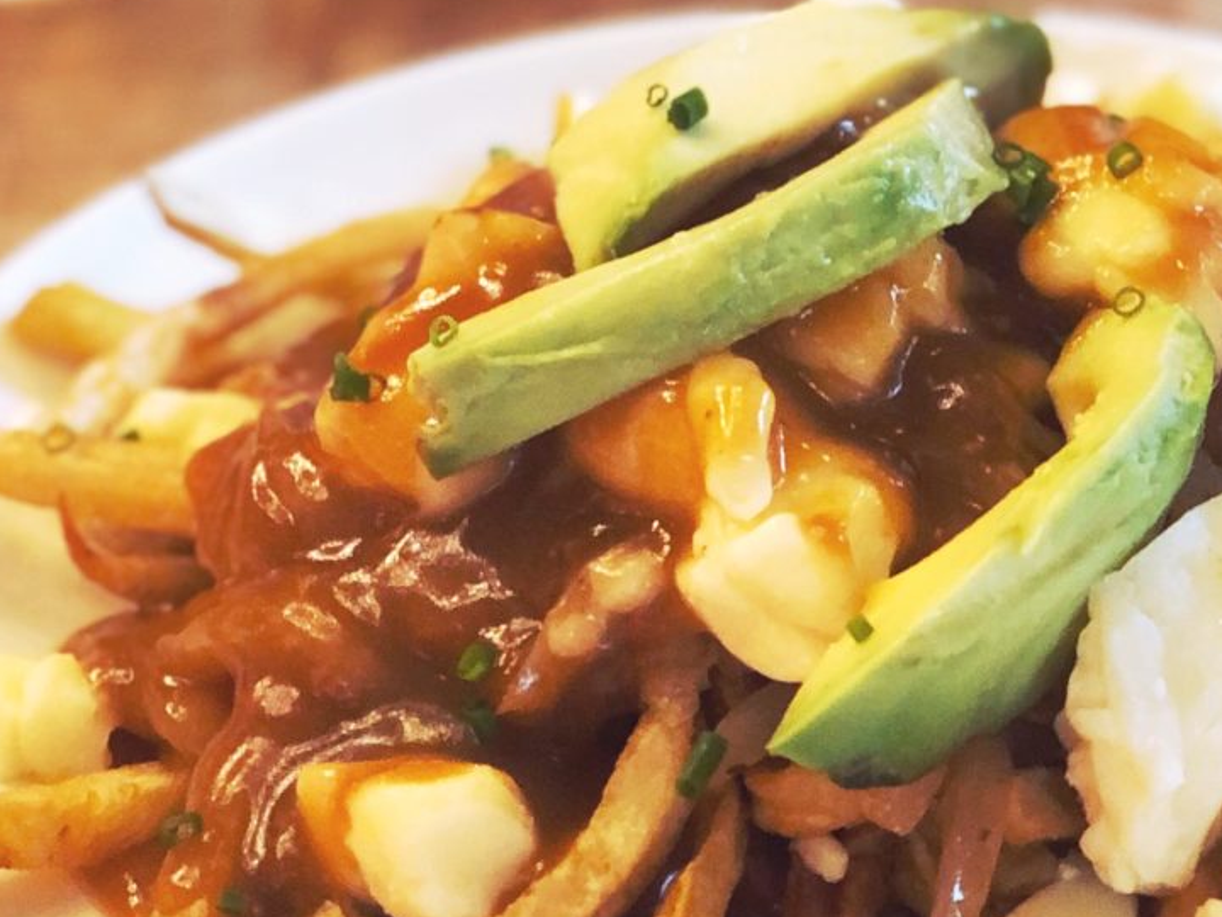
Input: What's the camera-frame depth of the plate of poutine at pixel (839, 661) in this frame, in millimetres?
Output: 470 millimetres, roughly.
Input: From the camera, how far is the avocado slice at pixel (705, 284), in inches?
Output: It's 19 inches away.
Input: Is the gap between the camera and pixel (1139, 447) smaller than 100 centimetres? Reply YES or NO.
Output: YES
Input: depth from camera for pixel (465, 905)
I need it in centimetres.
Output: Roughly 48 centimetres from the viewpoint.
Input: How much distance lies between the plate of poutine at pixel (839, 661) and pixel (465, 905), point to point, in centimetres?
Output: Estimated: 5 centimetres.
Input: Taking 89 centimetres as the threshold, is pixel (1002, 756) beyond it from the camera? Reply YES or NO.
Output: NO
